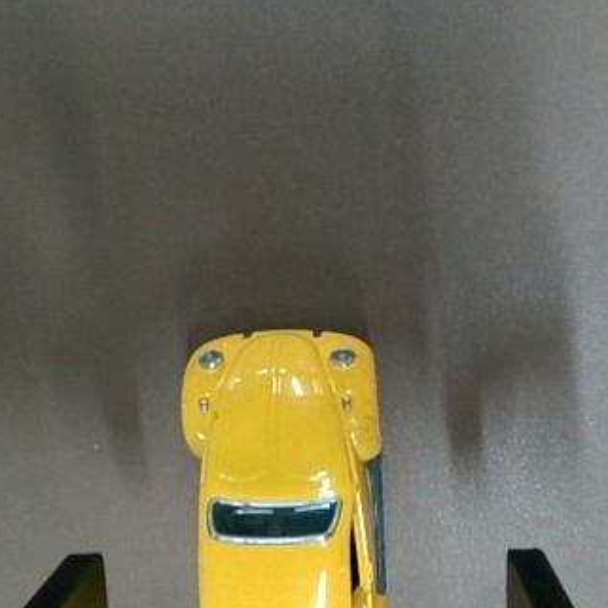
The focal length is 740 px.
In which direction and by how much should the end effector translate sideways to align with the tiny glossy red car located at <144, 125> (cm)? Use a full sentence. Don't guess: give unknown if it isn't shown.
unknown

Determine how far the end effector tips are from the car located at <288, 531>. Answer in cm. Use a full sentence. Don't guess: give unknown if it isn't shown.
Distance from the claw tips to the car located at <288, 531> is estimated at 1.6cm.

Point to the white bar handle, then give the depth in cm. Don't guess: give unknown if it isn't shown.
unknown

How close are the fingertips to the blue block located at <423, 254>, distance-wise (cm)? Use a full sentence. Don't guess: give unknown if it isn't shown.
unknown

